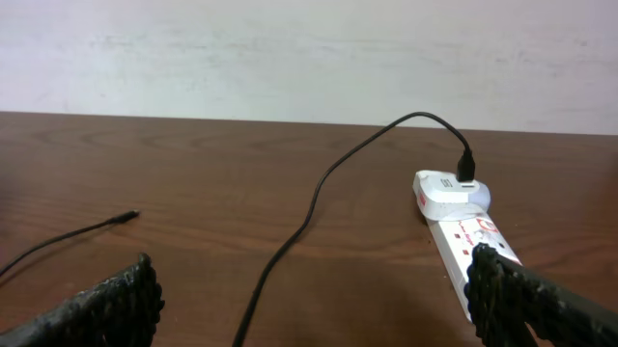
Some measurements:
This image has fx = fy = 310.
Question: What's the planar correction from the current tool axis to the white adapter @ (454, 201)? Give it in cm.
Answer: 15.2 cm to the right and 9.1 cm down.

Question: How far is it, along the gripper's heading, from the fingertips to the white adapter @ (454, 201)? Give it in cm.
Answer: About 21.0 cm.

